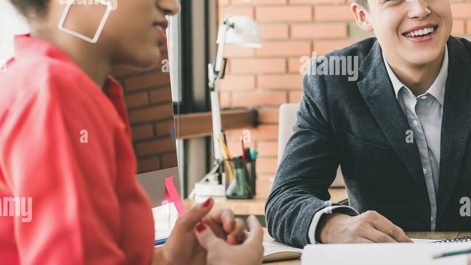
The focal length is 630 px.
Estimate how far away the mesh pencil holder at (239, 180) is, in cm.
202.5
